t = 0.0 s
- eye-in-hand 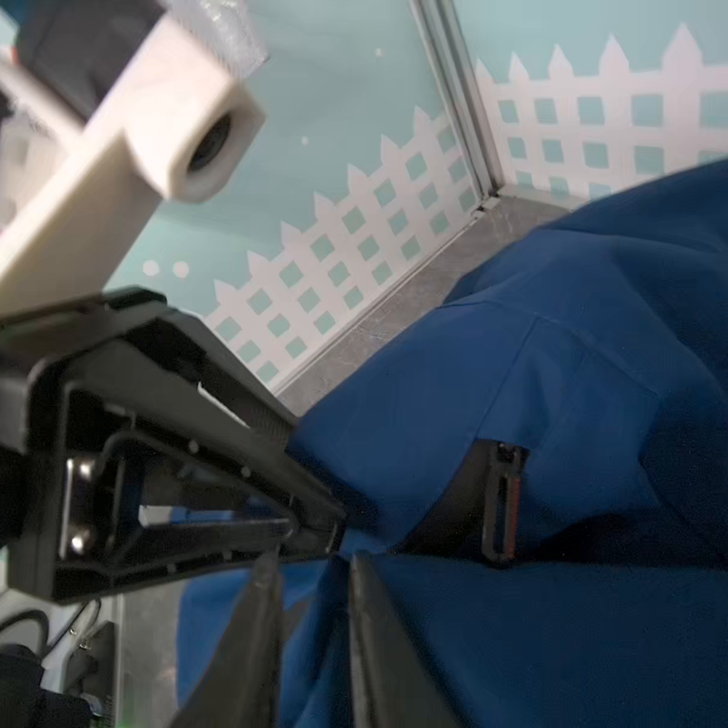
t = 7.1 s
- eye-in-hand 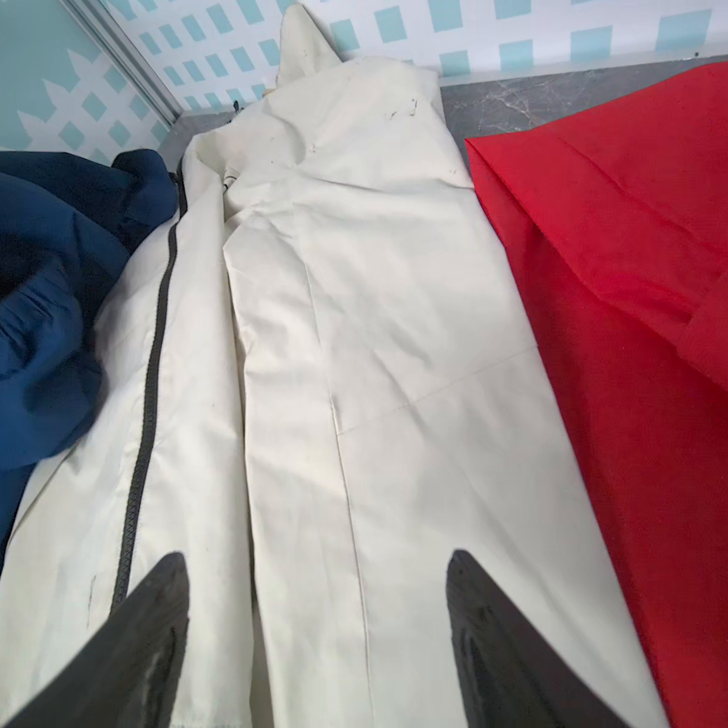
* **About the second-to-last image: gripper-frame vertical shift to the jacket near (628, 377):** Up: 1.1 inches.
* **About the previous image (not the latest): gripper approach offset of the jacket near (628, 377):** 1.7 inches.
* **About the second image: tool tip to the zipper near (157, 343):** 10.2 inches.
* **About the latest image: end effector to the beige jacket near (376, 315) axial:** 6.4 inches.
